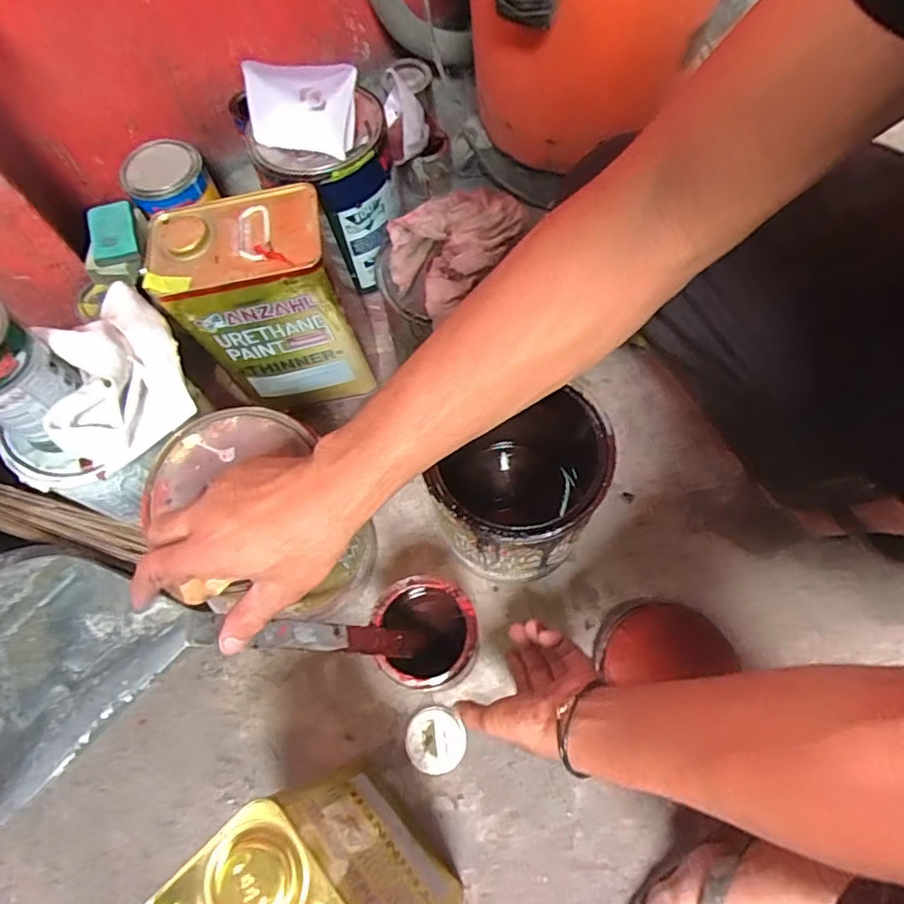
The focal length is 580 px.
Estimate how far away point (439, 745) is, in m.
0.586
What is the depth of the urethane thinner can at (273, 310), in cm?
64.8
